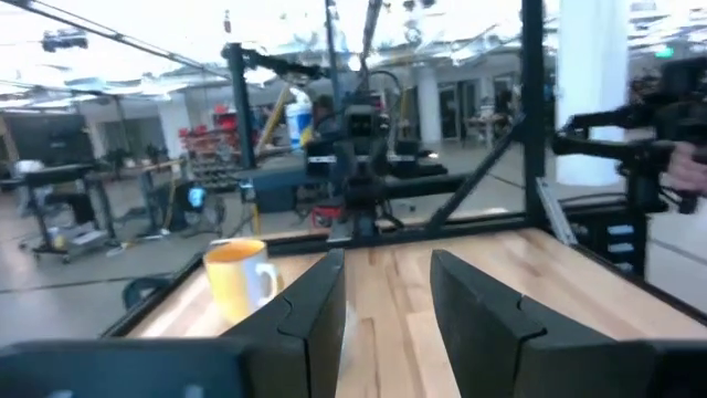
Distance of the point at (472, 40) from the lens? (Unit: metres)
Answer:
About 3.16 meters
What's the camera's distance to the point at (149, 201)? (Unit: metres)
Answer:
About 3.34 meters
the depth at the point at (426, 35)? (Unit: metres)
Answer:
About 3.17 meters
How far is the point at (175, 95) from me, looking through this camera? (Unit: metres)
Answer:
About 3.38 meters
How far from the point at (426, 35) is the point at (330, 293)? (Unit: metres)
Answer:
About 3.50 meters
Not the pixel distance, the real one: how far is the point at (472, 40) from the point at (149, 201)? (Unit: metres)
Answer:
About 3.30 meters
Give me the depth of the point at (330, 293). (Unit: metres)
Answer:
About 0.08 meters
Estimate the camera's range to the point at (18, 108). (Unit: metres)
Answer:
About 3.17 meters
